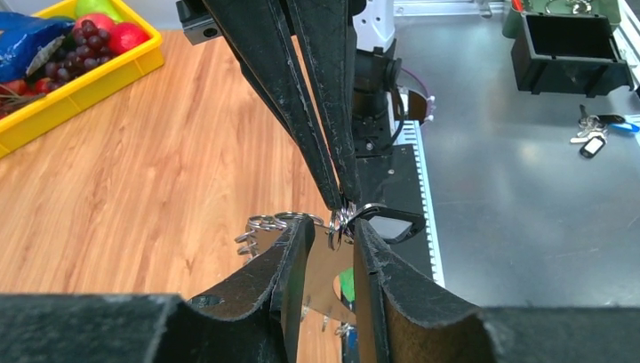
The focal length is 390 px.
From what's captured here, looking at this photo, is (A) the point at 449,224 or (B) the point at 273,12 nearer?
(B) the point at 273,12

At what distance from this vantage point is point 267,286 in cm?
8.4

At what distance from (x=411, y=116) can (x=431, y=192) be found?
148 millimetres

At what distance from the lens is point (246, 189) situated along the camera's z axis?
58.2 cm

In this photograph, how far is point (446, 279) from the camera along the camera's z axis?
0.487 meters

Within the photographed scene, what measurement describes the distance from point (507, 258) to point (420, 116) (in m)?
0.261

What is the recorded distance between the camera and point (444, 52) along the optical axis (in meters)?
0.714

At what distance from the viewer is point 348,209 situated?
0.477 ft

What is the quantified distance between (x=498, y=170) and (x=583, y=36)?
316 millimetres

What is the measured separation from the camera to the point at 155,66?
28.55 inches

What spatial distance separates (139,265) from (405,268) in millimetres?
516

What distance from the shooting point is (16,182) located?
0.615 metres

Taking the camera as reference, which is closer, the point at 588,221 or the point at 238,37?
the point at 238,37

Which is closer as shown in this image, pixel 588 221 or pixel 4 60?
pixel 588 221

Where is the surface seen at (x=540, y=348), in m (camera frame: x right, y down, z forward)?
(0.019, 0.014, 0.031)

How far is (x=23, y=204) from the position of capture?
0.592 meters

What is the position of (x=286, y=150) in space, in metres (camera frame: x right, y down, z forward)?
(-0.053, -0.049, 0.616)

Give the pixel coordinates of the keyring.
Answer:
(273,223)
